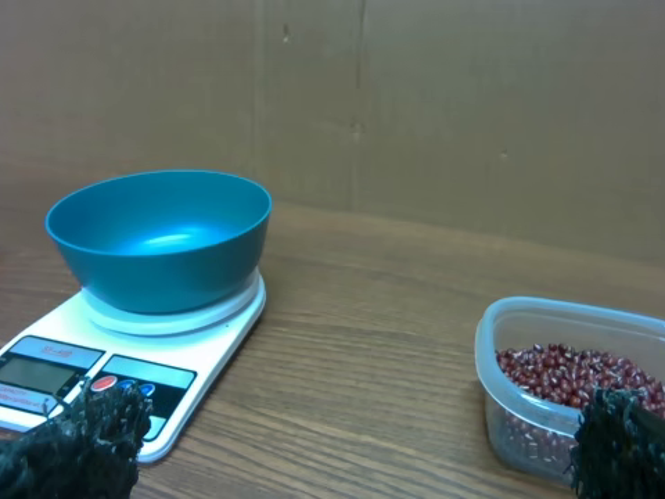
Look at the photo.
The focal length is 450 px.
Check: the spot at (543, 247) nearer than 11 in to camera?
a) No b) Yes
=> a
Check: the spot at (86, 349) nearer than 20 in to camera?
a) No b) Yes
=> b
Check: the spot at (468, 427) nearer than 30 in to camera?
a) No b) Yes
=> b
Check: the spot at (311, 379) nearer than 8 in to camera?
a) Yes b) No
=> b
